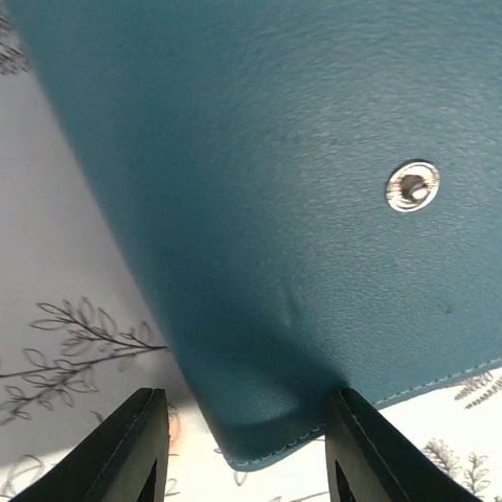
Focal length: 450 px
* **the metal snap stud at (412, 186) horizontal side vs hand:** Right.
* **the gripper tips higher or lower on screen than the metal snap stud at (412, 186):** Lower.
